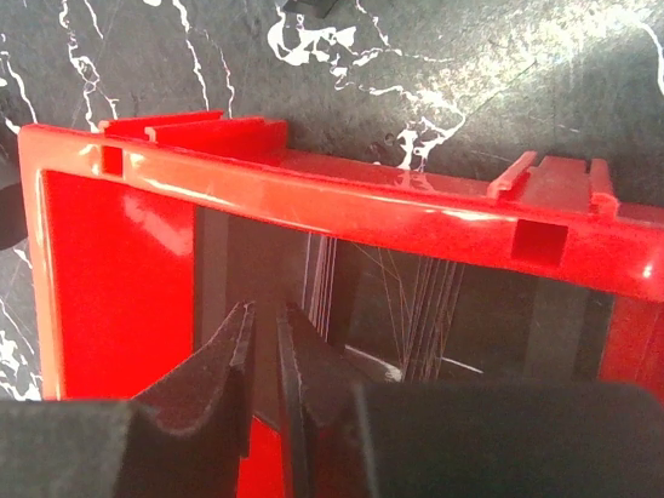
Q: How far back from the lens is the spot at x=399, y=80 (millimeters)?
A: 162 mm
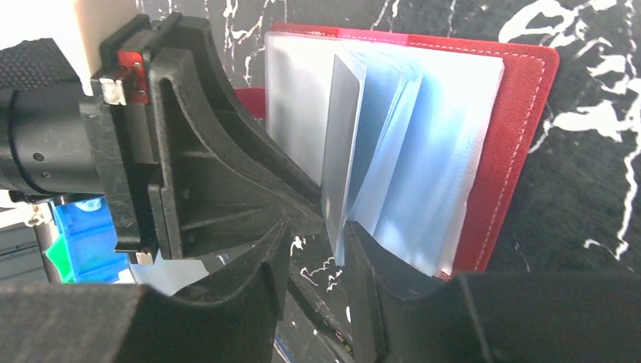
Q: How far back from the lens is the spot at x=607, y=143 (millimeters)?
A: 107 mm
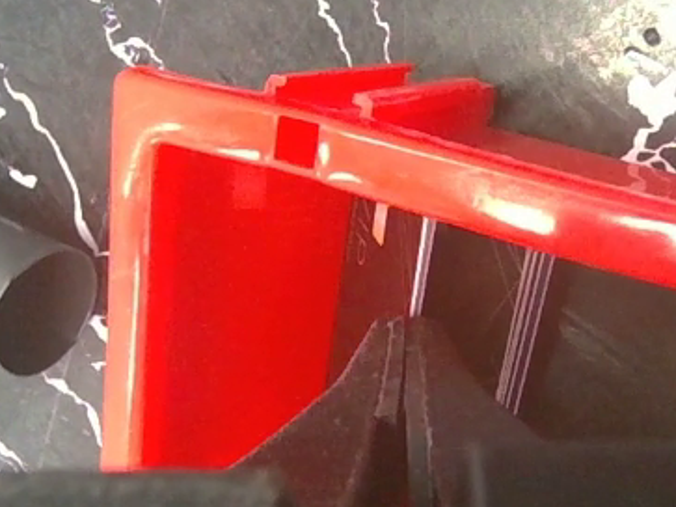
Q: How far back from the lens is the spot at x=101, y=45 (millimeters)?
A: 232 mm
